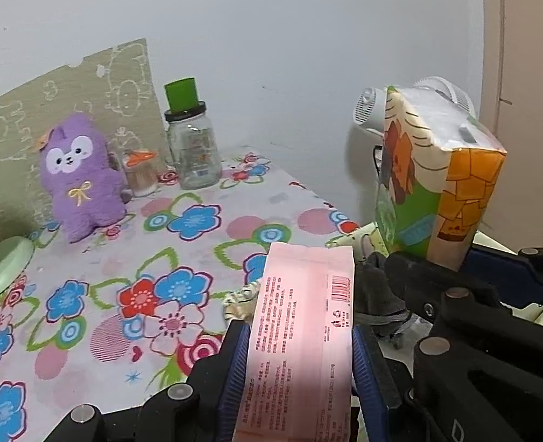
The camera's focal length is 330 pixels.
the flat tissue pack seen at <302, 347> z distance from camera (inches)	4
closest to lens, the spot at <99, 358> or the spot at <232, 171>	spot at <99, 358>
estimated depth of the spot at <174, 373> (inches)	11
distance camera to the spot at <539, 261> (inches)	4
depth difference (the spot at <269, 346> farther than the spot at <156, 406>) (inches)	2
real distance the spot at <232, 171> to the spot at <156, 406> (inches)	22
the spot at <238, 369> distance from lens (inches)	4
